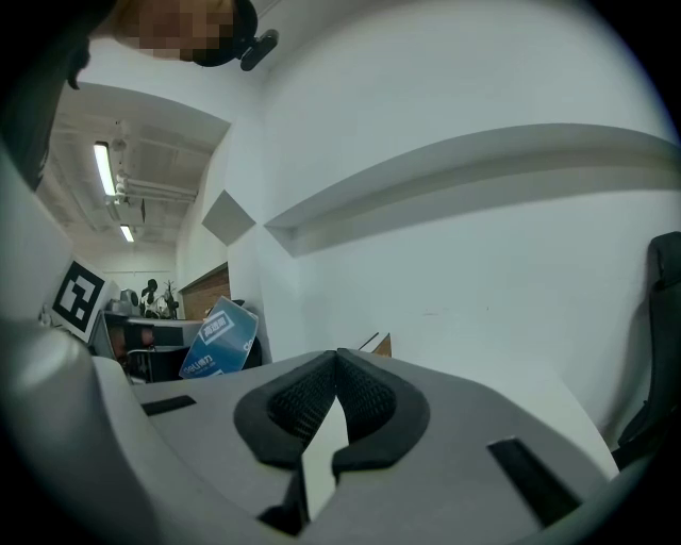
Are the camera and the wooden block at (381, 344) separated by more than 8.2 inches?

Yes

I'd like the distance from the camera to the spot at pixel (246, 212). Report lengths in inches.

23.7 inches

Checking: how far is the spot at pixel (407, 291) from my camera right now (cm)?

49.3 centimetres

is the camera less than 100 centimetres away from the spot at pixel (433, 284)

Yes

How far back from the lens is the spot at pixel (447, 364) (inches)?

16.4 inches

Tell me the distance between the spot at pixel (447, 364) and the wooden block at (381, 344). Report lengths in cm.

23.3 centimetres

